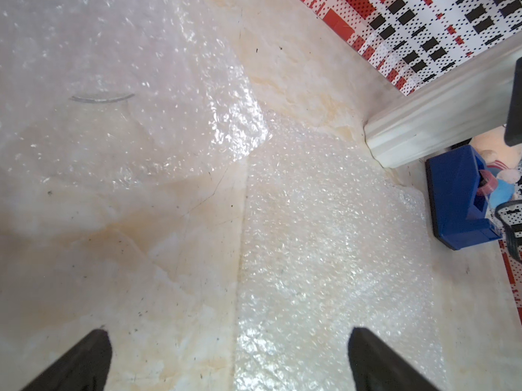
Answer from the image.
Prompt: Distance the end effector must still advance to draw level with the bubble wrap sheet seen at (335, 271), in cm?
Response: 13.7 cm from the fingertips.

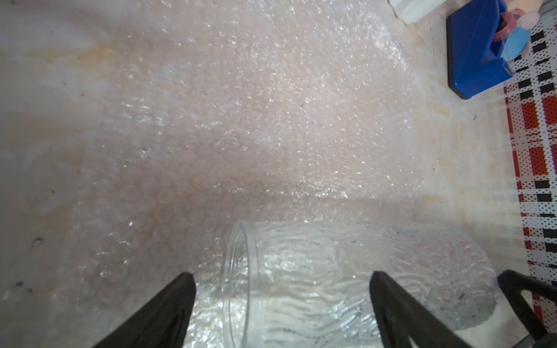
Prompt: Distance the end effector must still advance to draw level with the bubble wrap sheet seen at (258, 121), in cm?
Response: 10.4 cm from the fingertips.

